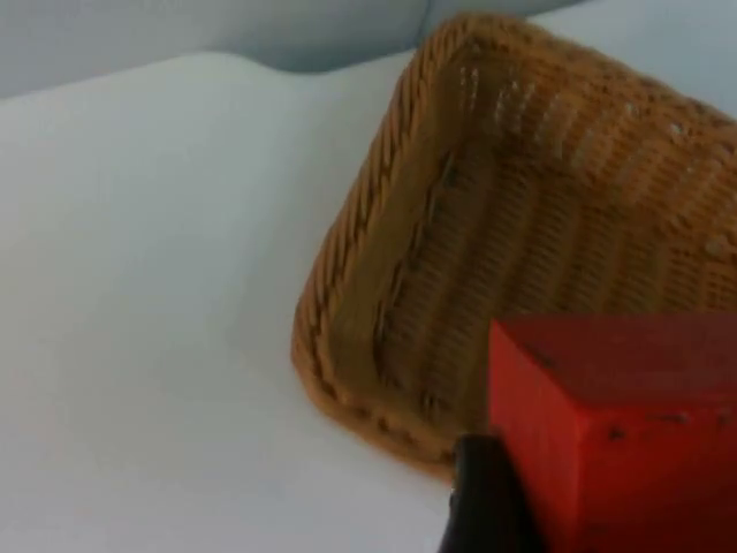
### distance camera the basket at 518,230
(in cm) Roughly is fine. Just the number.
34

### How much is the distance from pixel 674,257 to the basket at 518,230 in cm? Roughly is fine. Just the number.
8

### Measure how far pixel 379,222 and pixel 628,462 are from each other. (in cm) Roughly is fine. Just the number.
20

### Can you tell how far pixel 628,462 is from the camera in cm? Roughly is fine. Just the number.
8

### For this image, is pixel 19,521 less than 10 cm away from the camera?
nope

